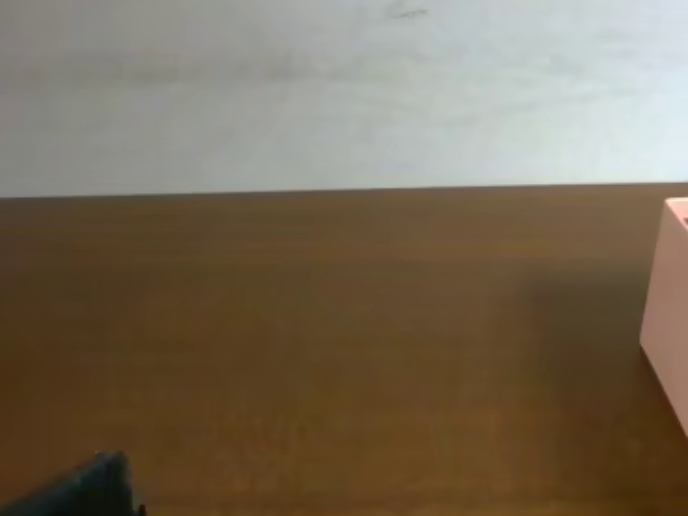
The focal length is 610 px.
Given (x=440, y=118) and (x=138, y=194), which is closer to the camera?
(x=440, y=118)

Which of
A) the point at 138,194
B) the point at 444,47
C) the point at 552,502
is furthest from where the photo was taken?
the point at 138,194

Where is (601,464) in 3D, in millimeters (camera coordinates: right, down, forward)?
(130, 105, 288)

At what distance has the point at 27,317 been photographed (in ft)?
1.588

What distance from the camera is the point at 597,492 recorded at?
27.5 centimetres

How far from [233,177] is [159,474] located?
38.4 cm

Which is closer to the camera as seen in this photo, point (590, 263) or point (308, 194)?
point (590, 263)

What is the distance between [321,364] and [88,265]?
261 millimetres

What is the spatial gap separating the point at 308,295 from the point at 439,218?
15.6cm

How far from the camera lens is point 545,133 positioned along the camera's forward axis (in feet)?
1.895

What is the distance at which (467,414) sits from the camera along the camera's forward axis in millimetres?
333

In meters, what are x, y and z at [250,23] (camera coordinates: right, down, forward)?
(-0.083, -0.216, 0.578)

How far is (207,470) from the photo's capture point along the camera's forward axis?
12.84 inches

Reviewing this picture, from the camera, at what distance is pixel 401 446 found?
1.049ft

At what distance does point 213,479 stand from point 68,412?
11.5 centimetres

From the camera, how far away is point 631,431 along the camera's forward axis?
0.304m

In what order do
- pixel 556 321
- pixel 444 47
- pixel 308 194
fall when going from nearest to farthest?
pixel 556 321
pixel 444 47
pixel 308 194

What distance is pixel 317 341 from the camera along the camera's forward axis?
0.411 m

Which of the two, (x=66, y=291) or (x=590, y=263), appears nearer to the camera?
(x=590, y=263)

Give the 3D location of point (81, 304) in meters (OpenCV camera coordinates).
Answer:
(-0.196, 0.036, 0.491)

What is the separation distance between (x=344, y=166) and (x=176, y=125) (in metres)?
0.172

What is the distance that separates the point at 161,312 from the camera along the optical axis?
0.466m

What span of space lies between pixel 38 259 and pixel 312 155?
263mm
